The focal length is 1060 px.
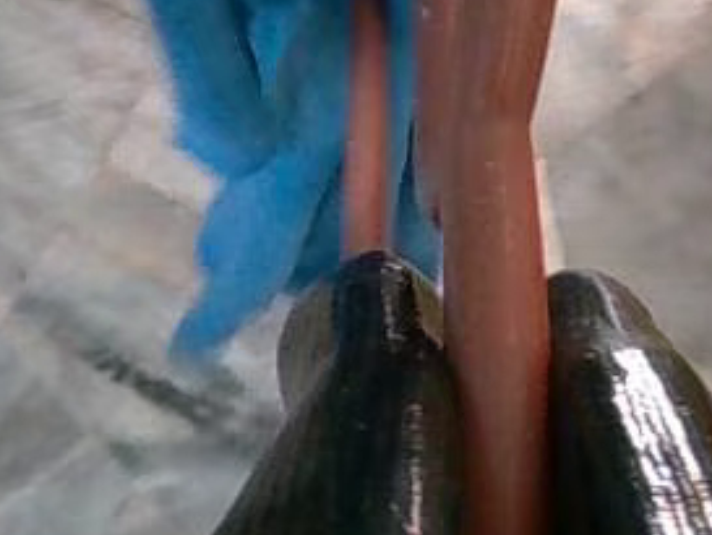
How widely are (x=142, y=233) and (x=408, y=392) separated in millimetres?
839

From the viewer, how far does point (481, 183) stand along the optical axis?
8.4 cm

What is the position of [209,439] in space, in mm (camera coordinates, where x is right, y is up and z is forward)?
(-110, -131, 799)

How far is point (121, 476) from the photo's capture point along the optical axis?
31.12 inches

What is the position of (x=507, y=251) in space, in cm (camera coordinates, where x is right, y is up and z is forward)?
(1.1, 0.1, 8.0)

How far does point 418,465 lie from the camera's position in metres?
0.064

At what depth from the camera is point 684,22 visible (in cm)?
96.5

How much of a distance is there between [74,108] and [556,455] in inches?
36.63

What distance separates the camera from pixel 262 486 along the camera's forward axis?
0.217ft

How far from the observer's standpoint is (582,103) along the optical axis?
931 millimetres

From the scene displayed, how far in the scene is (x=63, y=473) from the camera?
31.28 inches

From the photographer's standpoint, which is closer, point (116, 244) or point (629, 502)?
point (629, 502)

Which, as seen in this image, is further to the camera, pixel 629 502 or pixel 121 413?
pixel 121 413

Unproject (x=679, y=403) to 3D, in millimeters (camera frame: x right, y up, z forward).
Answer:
(21, -9, 69)

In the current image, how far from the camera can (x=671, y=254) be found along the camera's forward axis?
2.830 feet

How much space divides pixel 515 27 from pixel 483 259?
2.2 centimetres

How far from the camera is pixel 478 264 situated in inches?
3.12

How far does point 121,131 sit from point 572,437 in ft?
2.963
